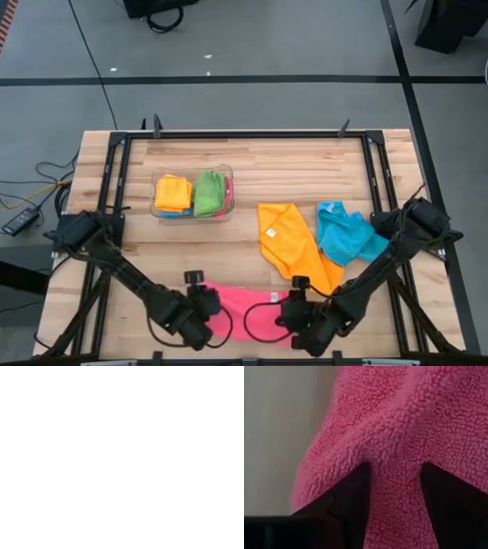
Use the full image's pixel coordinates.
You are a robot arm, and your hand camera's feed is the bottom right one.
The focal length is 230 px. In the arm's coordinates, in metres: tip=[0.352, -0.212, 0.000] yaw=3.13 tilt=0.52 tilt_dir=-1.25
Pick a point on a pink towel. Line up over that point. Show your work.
Pink towel: at (395, 458)
Where the gripper would land: (400, 475)
Gap right in the image ≈ -0.002 m
Gap up in the image ≈ 0.008 m
Image right, in the arm's axes = (cos(yaw), sin(yaw)) = (cos(3.13), sin(3.13)) = (-1.000, 0.012)
Image up, in the arm's axes = (-sin(yaw), cos(yaw)) = (-0.012, -1.000)
Move = gap right * image right + gap up * image up = -0.002 * (-1.000, 0.012) + 0.008 * (-0.012, -1.000) = (0.002, -0.008) m
Target = tip + move = (0.352, -0.212) + (0.002, -0.008) = (0.354, -0.220) m
Length of the move = sqrt(0.002^2 + (-0.008)^2) = 0.008 m
Lined up to begin with (within 0.02 m)? 0.008 < 0.02, so yes
